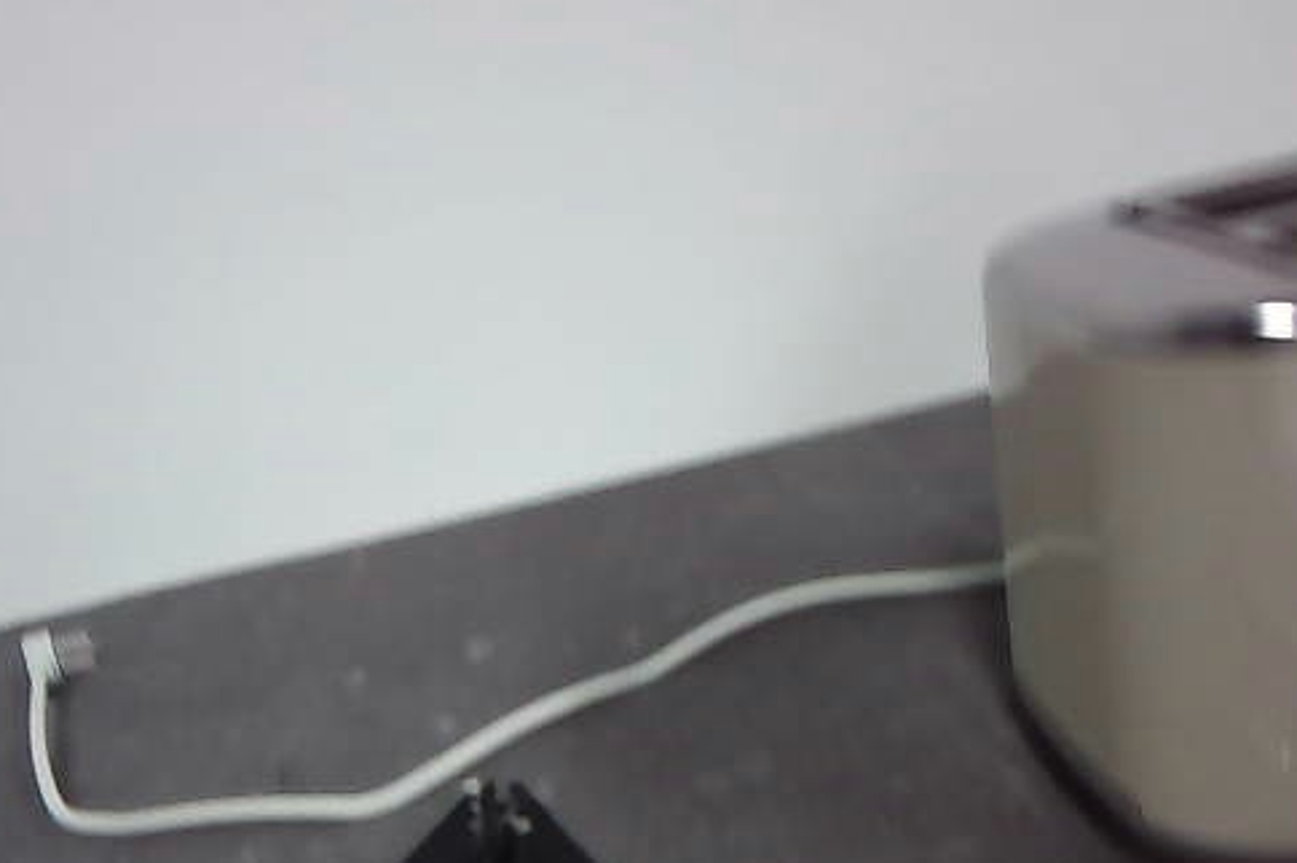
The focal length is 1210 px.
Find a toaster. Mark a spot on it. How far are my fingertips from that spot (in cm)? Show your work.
Where the fingertips would meet: at (496, 826), depth ≈ 13.3 cm
Toaster: at (1175, 553), depth ≈ 31.6 cm
Forward = object depth − fingertip depth = 31.6 − 13.3 = 18.3 cm
Right of the fingertips ≈ 17.5 cm
Down from the fingertips ≈ -3.4 cm
Distance = √(forward² + right² + down²) = √(18.3² + 17.5² + (-3.4)²) = 25.5 cm
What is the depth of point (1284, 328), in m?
0.280
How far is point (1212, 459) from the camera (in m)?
0.299
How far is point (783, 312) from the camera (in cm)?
76.6
